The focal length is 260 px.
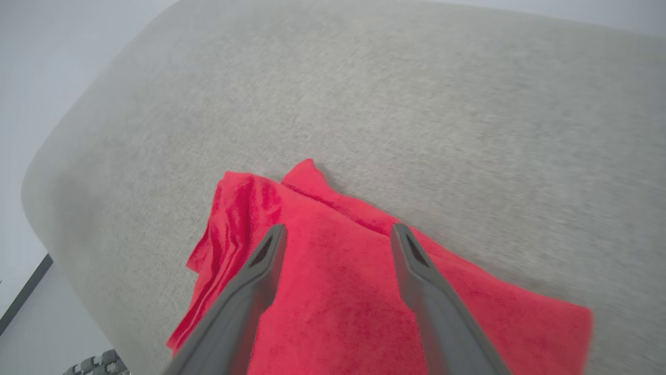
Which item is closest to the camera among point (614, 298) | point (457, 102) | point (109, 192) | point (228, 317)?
point (228, 317)

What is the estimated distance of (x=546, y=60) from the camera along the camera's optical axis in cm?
20.9

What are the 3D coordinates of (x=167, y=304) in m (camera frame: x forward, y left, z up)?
(0.216, 0.140, -0.100)

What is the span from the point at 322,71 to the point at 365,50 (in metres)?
0.050

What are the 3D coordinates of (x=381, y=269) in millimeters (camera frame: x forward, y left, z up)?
(156, -30, -50)

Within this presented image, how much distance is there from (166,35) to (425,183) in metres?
0.492

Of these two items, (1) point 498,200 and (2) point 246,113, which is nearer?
(1) point 498,200

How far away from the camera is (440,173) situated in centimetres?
18.4

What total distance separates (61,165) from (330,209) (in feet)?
1.378

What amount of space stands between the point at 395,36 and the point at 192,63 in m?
0.267

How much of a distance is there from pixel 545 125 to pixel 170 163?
0.335 meters

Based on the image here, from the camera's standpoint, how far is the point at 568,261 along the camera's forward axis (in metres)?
0.145

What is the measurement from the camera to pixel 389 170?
7.69 inches

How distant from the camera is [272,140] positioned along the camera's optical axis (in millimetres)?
240

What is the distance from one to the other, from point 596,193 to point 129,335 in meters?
0.374

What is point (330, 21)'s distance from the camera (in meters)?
0.308

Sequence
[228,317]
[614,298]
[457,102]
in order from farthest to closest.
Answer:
[457,102] → [614,298] → [228,317]

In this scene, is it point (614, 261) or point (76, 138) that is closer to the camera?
point (614, 261)

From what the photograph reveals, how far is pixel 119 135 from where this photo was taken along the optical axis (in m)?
0.325

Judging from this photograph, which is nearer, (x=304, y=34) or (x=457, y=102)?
(x=457, y=102)

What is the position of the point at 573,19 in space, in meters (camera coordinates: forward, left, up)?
(0.230, -0.229, 0.159)

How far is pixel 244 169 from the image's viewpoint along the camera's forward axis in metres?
0.235

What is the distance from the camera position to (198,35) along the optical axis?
0.384 meters
